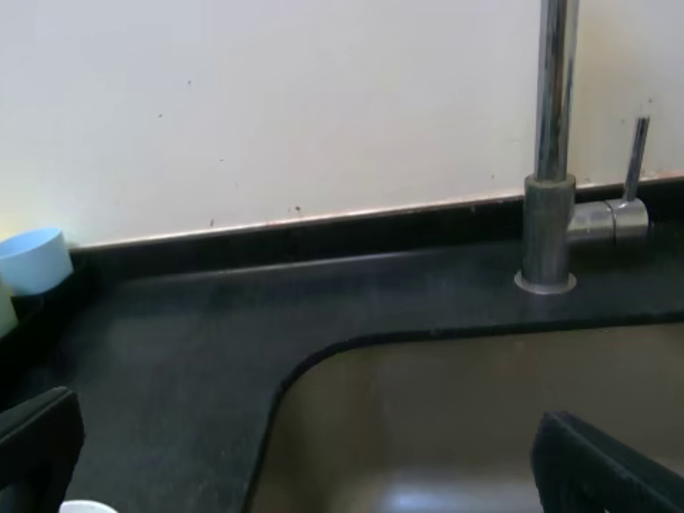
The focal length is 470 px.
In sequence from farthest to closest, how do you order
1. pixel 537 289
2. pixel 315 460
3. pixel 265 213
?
pixel 265 213, pixel 537 289, pixel 315 460

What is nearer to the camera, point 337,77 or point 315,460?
point 315,460

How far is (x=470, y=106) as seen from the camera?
45.3 centimetres

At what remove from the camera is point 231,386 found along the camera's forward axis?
35.4 centimetres

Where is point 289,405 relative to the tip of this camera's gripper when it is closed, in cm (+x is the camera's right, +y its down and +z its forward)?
(-3.2, 7.5, 24.6)

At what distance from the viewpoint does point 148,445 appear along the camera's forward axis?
0.31 m

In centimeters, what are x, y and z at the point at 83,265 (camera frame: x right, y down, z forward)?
(-30.3, 1.1, 52.4)

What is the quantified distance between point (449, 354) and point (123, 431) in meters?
0.26

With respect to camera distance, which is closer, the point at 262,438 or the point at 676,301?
the point at 262,438

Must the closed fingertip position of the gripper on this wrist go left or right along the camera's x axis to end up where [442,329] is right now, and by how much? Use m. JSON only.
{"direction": "right", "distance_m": 0.087}

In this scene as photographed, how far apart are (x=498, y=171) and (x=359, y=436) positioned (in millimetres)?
288

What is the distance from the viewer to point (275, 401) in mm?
332

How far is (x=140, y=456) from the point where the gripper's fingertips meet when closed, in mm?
263

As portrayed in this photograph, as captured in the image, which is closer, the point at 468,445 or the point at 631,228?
the point at 631,228

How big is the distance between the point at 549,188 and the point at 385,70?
0.605 feet

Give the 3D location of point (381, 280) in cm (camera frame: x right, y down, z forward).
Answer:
(3.7, 2.3, 46.4)

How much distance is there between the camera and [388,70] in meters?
0.44

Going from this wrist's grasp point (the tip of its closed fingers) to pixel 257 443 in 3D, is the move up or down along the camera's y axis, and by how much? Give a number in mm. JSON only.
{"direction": "down", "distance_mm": 87}

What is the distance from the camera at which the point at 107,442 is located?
12.65 inches

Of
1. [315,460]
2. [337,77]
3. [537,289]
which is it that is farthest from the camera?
[337,77]

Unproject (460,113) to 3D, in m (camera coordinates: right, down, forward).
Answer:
(0.113, -0.137, 0.456)

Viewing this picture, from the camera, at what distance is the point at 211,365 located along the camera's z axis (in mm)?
383

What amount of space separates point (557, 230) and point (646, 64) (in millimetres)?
189

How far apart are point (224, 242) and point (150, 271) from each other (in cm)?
10.2

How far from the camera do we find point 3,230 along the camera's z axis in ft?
1.75

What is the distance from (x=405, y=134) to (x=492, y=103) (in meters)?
0.08

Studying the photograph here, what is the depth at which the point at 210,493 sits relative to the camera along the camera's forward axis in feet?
0.88
